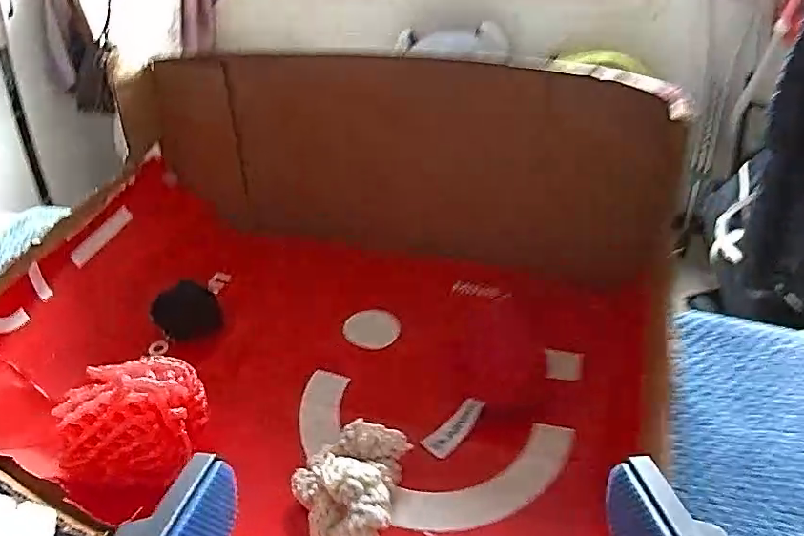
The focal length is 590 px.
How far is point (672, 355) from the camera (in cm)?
21.1
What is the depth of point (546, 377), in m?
0.313
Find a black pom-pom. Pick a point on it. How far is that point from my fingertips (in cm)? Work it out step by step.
Where the fingertips would meet: pixel (422, 472), depth ≈ 12.9 cm
Black pom-pom: pixel (186, 311), depth ≈ 32.7 cm
Forward = object depth − fingertip depth = 32.7 − 12.9 = 19.8 cm
Right of the fingertips ≈ -13.6 cm
Down from the fingertips ≈ -3.6 cm
Straight-line distance = √(forward² + right² + down²) = √(19.8² + (-13.6)² + (-3.6)²) = 24.3 cm
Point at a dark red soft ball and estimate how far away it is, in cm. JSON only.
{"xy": [499, 354], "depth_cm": 29.6}
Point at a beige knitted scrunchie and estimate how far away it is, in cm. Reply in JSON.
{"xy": [351, 487], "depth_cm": 21.4}
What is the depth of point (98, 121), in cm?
174.7
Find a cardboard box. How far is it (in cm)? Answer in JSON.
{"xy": [422, 149], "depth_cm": 34.5}
